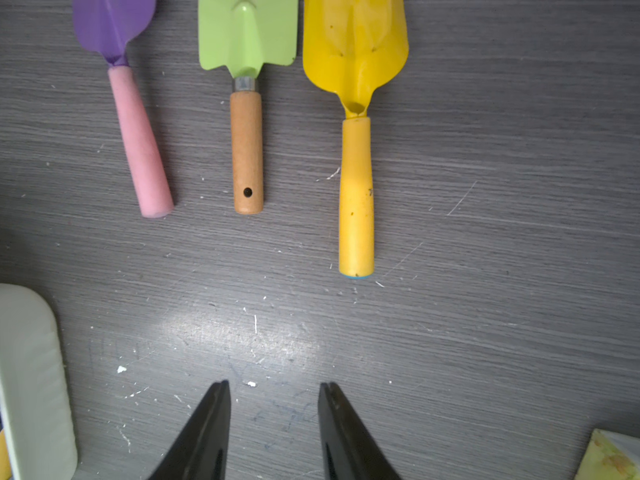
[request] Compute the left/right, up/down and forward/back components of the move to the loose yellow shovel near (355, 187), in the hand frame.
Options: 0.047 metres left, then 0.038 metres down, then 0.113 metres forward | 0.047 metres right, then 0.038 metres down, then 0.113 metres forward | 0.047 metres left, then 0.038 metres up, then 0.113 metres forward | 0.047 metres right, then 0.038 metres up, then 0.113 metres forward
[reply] 0.047 metres right, then 0.038 metres up, then 0.113 metres forward
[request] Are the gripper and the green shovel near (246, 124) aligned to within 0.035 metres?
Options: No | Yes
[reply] No
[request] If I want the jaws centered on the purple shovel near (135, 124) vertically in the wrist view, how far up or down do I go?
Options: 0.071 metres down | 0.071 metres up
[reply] 0.071 metres up
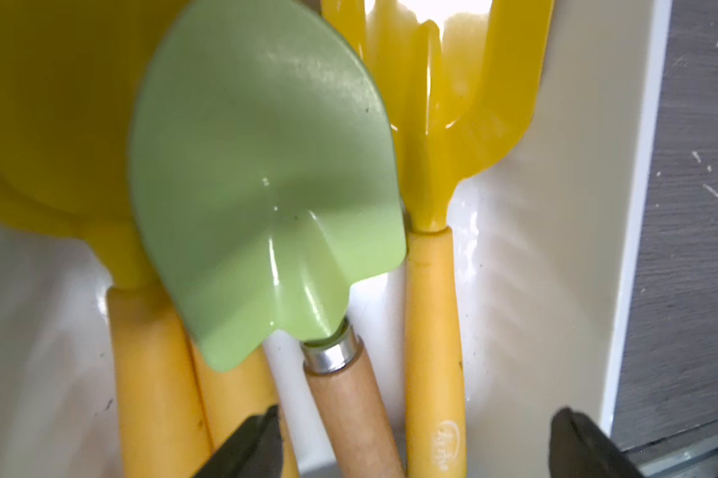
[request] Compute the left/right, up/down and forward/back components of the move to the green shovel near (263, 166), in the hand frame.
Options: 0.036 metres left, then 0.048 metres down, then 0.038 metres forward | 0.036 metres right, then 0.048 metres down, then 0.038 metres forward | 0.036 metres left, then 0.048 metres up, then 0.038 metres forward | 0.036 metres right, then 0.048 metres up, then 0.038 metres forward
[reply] 0.036 metres left, then 0.048 metres up, then 0.038 metres forward
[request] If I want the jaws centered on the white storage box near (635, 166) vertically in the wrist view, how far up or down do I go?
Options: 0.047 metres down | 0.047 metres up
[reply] 0.047 metres up
